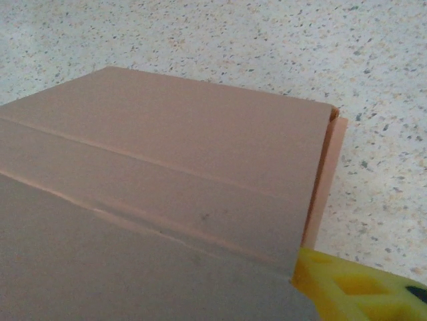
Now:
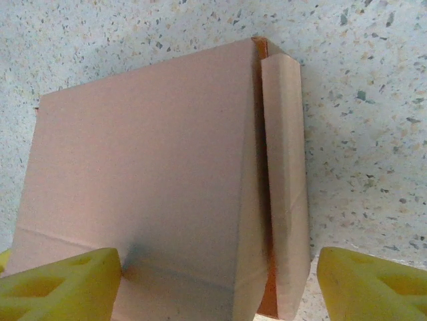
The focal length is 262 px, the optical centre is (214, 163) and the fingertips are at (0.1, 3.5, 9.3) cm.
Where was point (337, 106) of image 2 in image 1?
[346, 167]
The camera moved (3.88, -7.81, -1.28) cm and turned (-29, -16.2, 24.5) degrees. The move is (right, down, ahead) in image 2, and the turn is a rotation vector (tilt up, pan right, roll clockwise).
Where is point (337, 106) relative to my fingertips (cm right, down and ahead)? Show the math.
In image 1: (346, 167)
Lens distortion: small
Corrected for the turn = (346, 167) rotated by (29, 16.2, -24.5) degrees = (452, -103)
Disparity in y = -103 - 106 = -209 px
Pixels from centre = -103 - 163 = -266 px
Depth = (focal length * move down - pixels from centre * move ahead) / disparity = (262 * (-7.81) - (-266) * (-1.28)) / (-209) = (-2046.22 - 340.48) / (-209) = -2386.7 / (-209) = 11.4 cm
Right of the camera = (x - centre x) * depth / focal length = (337 - 214) * 11.4 / 262 = 5.4 cm
Down from the camera = (y - centre y) * depth / focal length = (106 - 163) * 11.4 / 262 = -2.5 cm
Offset = (right, down, depth) - fingertips = (5.4, -2.5, 11.4) - (0.1, 3.5, 9.3) = (5.3, -6.0, 2.1) cm
Would closing now pinch that exact spot? no
